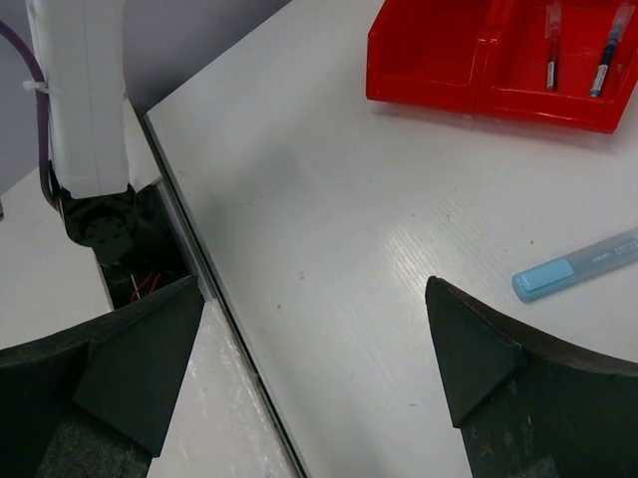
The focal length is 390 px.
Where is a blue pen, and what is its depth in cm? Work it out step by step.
Position in the image: (616, 251)
Edge pixels: (573, 252), (583, 280)
Size in pixels = √((583 - 573)² + (280 - 252)²) = 30 px
True size ≈ 2.4 cm
Distance from the camera = focal length × true size / size in pixels = 390 × 2.4 / 30 = 31.2 cm
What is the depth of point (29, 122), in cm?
57.7
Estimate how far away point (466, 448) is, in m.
0.106
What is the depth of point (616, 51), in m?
0.375
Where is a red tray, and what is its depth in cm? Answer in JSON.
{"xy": [455, 55], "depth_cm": 44.6}
